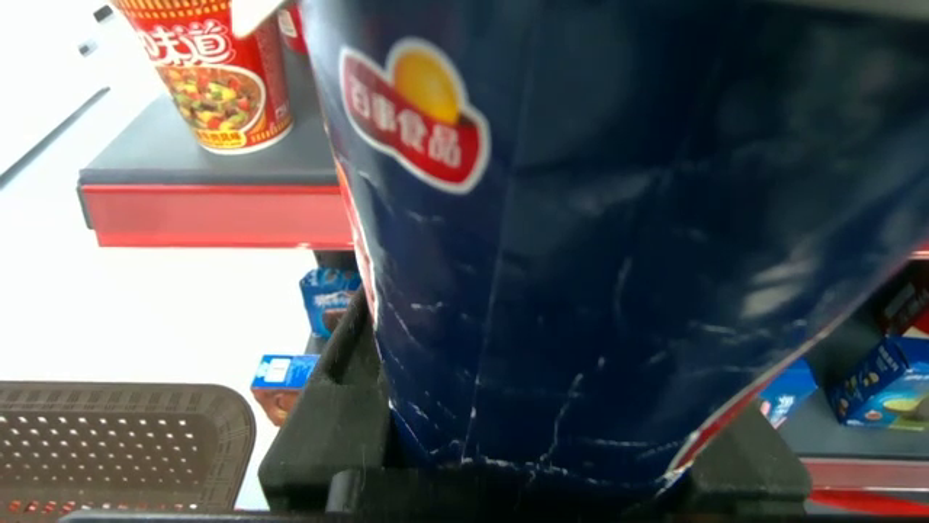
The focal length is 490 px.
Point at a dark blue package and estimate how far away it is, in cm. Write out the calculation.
Position in the image: (330, 285)
Opposite edges: (309, 319), (338, 269)
Apparent span = √((338 − 309)² + (319 − 269)²) = 58 px
Actual span ≈ 7.9 cm
Depth = focal length × actual span ÷ apparent span = 490 × 7.9 ÷ 58 = 66.7 cm
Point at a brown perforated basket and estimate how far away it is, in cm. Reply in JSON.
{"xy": [113, 445], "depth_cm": 25.8}
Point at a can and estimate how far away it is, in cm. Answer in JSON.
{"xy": [221, 70], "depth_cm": 26.4}
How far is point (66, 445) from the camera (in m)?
0.260
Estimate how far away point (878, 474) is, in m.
0.598
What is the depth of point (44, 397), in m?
0.242
